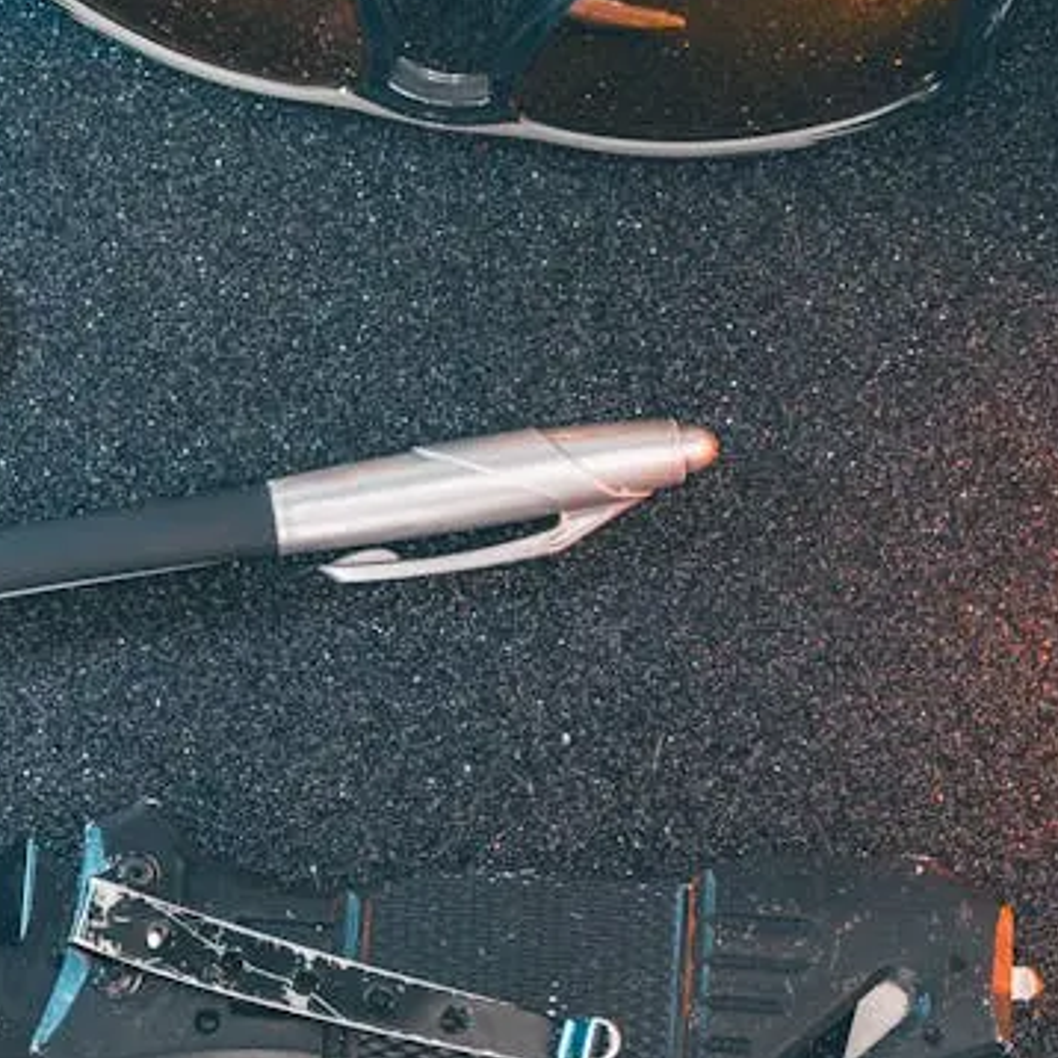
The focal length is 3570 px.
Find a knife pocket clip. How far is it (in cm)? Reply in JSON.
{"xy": [326, 982], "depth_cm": 42.7}
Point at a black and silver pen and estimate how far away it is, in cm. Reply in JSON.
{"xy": [211, 533], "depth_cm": 43.9}
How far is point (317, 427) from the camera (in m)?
0.450
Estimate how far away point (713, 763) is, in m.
0.445
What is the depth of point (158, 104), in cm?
45.5
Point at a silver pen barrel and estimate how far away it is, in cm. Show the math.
Location: (489, 483)
Edge pixels: (276, 512), (719, 447)
Apparent size = sqrt((719 - 276)^2 + (512 - 447)^2) = 448 px
Physical size ≈ 5.5 cm
Depth = focal length * physical size / apparent size = 3570 * 5.5 / 448 = 43.8 cm
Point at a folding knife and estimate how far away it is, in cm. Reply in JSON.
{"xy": [243, 958], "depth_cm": 42.7}
